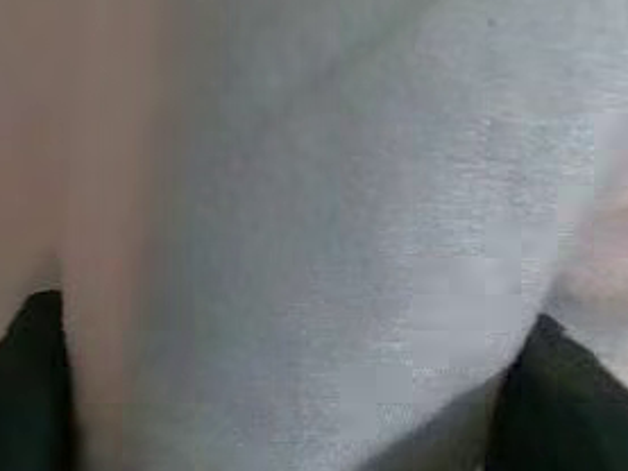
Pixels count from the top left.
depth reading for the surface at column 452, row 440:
86 millimeters.
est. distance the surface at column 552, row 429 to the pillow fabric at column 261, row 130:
35 millimeters.
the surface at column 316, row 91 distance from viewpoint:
70 millimeters.
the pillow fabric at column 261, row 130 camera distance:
70 millimeters.
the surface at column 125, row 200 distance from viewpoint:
73 millimeters.
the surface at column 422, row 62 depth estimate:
70 millimeters.
